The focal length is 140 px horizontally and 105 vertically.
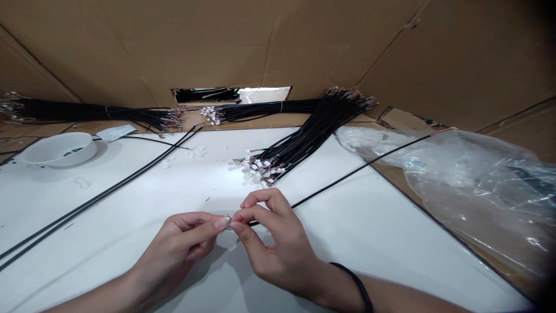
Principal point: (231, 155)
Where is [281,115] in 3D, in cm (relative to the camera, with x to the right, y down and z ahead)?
(16.8, -17.9, 46.3)

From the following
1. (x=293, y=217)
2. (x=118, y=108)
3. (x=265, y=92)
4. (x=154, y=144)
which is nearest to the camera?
(x=293, y=217)

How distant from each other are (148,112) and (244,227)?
446 millimetres

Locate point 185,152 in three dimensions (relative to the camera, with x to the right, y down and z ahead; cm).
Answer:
(-11.4, -1.1, 33.4)

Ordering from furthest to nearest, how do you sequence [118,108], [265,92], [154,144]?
[265,92], [118,108], [154,144]

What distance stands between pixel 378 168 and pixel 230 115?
1.324ft

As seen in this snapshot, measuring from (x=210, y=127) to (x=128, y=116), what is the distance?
247 mm

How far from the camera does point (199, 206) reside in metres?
0.237

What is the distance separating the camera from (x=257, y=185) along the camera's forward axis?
0.881 feet

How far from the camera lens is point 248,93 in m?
0.614

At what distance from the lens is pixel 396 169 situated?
295 mm

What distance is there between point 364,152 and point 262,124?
0.266 metres

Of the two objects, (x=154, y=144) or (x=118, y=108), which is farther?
(x=118, y=108)

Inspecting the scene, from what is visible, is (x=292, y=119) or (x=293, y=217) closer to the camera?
(x=293, y=217)

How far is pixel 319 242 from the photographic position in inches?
7.67

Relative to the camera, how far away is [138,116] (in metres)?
0.406

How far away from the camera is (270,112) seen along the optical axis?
0.457 metres

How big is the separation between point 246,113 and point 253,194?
366mm

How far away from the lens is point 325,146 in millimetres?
360

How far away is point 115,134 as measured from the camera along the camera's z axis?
0.377 m

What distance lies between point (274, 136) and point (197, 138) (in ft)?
0.707

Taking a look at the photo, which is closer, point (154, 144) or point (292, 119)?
point (154, 144)

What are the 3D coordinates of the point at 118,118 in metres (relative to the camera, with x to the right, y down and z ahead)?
(-0.346, -0.154, 0.421)
